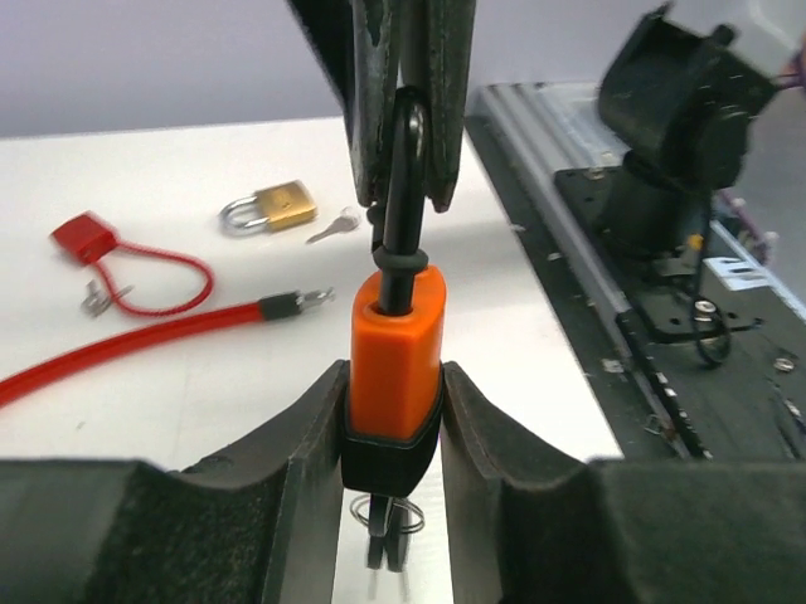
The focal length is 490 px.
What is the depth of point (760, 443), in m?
0.264
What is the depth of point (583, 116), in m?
0.534
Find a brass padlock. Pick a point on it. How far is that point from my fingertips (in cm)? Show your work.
Where the fingertips would meet: pixel (393, 370), depth: about 14.9 cm
Brass padlock: pixel (283, 206), depth: about 39.5 cm
Ahead = object depth - fingertip depth = 39.5 - 14.9 = 24.6 cm
Right of the fingertips: about -9.5 cm
Down from the fingertips: about -10.1 cm
Total distance = sqrt(ahead^2 + right^2 + down^2) = sqrt(24.6^2 + (-9.5)^2 + (-10.1)^2) = 28.2 cm
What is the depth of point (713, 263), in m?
0.365
